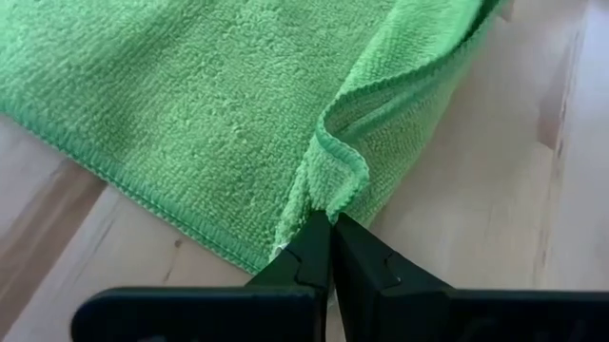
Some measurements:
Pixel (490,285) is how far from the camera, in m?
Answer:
0.132 m.
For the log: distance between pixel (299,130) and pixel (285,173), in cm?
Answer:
1.9 cm.
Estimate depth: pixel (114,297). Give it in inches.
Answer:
1.4 in.
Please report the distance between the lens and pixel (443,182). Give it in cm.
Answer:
13.9 cm.
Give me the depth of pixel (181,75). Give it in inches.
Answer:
4.6 in.
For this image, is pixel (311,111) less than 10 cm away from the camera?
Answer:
No.
